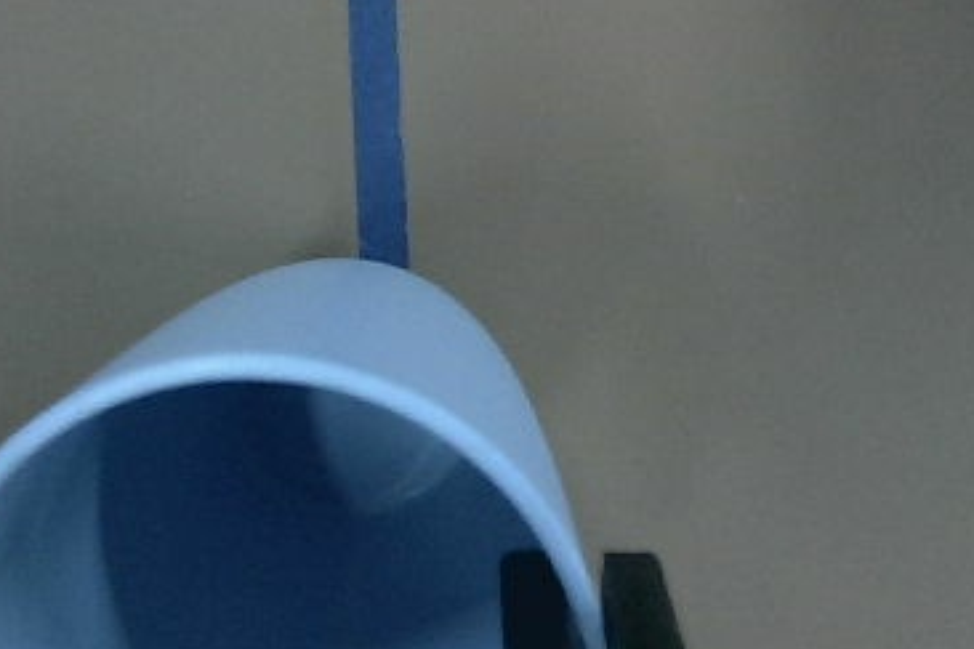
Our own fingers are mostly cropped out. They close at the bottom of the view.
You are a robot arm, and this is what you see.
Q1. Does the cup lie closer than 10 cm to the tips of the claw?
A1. yes

